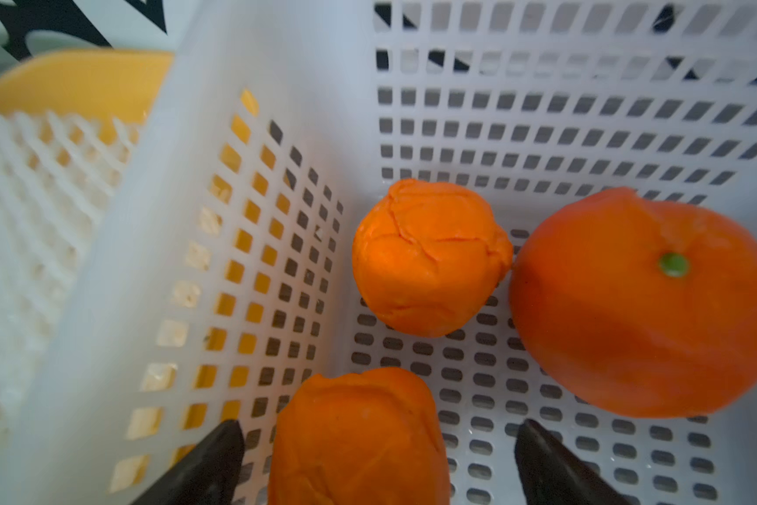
<question>The bare bumpy-skinned orange located at (432, 248), the white perforated plastic basket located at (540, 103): which is nearer to the fingertips?</question>
<answer>The answer is the bare bumpy-skinned orange.</answer>
